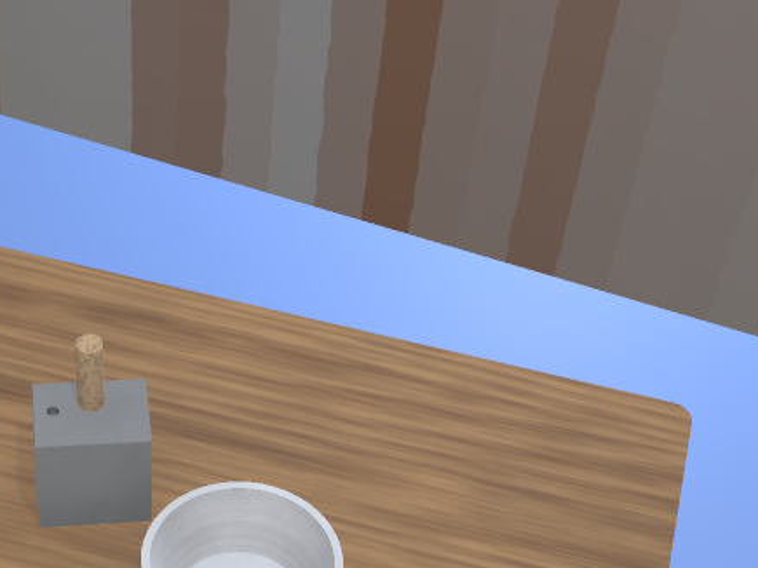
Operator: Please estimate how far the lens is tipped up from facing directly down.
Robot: 47 degrees
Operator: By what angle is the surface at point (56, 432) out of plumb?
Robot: 90 degrees
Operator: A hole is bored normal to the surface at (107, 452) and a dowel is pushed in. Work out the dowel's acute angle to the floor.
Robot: 2 degrees
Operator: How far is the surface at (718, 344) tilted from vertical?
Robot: 90 degrees
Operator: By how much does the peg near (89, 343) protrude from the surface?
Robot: 4cm
